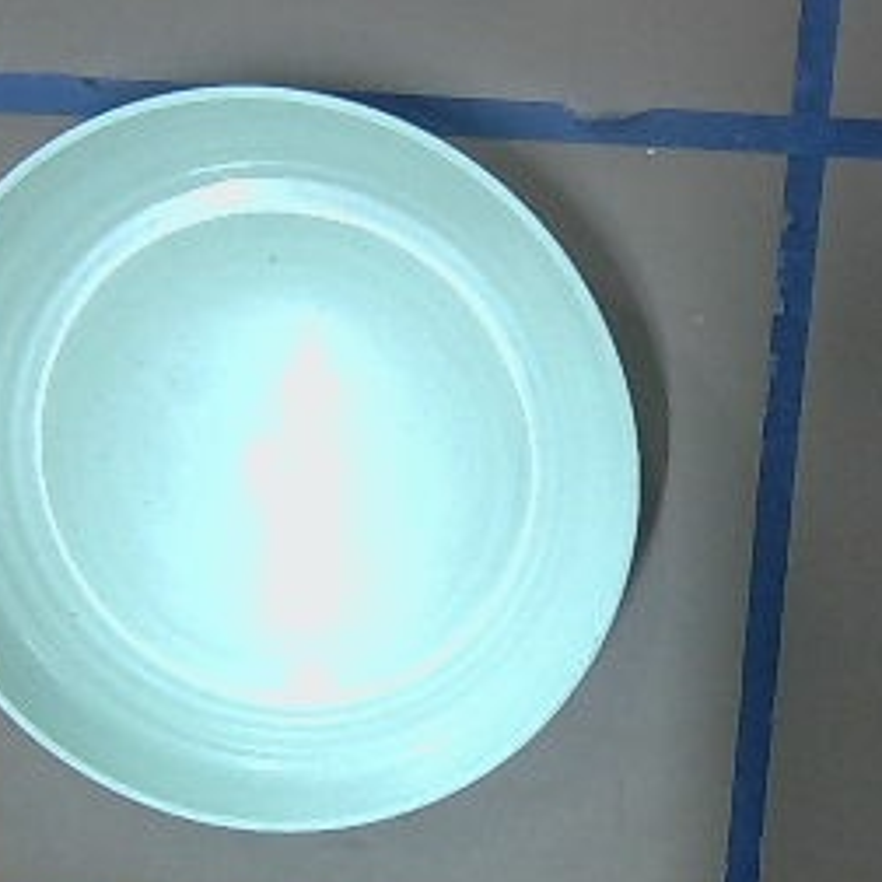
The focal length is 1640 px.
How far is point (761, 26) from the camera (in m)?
0.416
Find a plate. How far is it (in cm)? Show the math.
Location: (271, 470)
Endpoints: (264, 89), (264, 827)
Apparent size = 827 − 89 = 738 px
Actual size ≈ 19.5 cm
Depth = focal length × actual size ÷ apparent size = 1640 × 19.5 ÷ 738 = 43.3 cm
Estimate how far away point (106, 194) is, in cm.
41.9
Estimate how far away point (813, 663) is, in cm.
46.0
